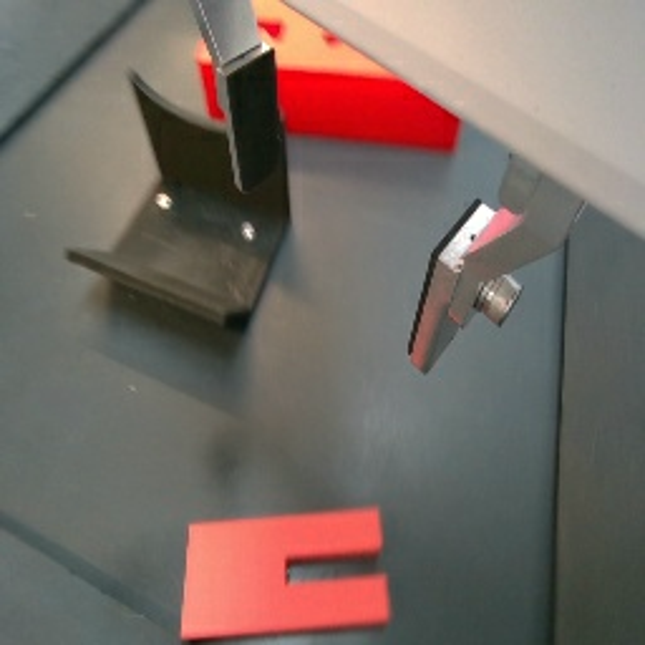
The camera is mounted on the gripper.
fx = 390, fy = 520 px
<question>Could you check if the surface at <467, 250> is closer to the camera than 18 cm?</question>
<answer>Yes</answer>
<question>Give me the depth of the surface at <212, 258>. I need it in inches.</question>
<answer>11.6</answer>
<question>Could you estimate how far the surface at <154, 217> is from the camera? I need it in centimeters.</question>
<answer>31.3</answer>
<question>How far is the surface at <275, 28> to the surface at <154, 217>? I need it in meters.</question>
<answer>0.176</answer>
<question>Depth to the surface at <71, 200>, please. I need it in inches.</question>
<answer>13.1</answer>
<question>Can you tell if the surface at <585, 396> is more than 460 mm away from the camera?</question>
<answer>No</answer>
